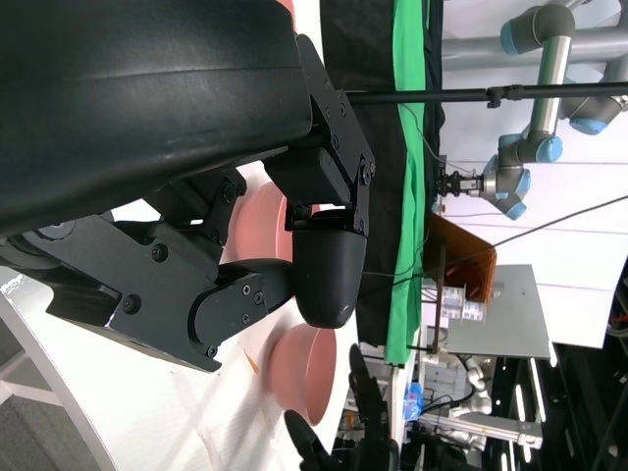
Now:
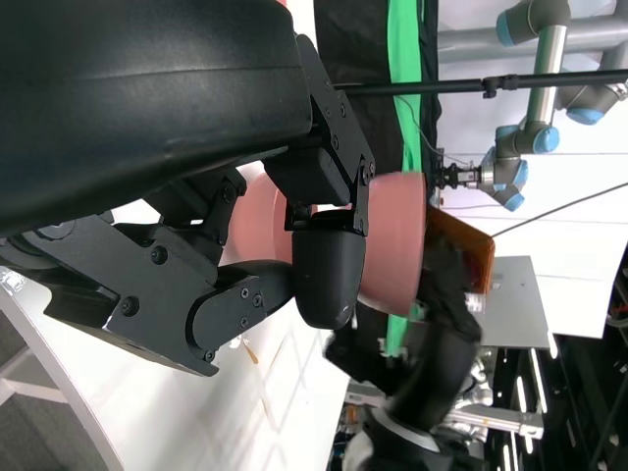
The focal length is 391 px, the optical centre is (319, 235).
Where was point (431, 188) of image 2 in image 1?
[433, 195]
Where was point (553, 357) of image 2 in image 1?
[553, 366]
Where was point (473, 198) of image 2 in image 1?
[475, 206]
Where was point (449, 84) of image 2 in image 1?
[454, 94]
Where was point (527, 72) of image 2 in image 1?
[531, 82]
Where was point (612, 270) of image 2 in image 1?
[613, 280]
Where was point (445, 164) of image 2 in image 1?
[448, 171]
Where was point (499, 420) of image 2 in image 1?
[498, 429]
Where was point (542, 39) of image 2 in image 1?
[546, 50]
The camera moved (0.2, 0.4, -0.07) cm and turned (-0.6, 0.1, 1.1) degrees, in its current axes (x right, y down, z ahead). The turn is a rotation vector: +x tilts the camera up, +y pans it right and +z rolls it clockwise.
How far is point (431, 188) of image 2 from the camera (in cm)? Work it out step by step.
Same point in image 1: (433, 195)
Lens distortion: small
Corrected for the turn = (433, 195) rotated by (0.6, -0.1, -1.1) degrees = (432, 189)
Disparity in x = 432 − 431 = 1 px, too small to triangulate
Estimated depth ≈ 138.8 cm
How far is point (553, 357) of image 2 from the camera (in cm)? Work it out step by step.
Same point in image 1: (553, 366)
Lens distortion: small
Corrected for the turn = (553, 366) rotated by (0.6, -0.1, -1.1) degrees = (554, 357)
Disparity in x = 554 − 553 = 1 px, too small to triangulate
Estimated depth ≈ 455.7 cm
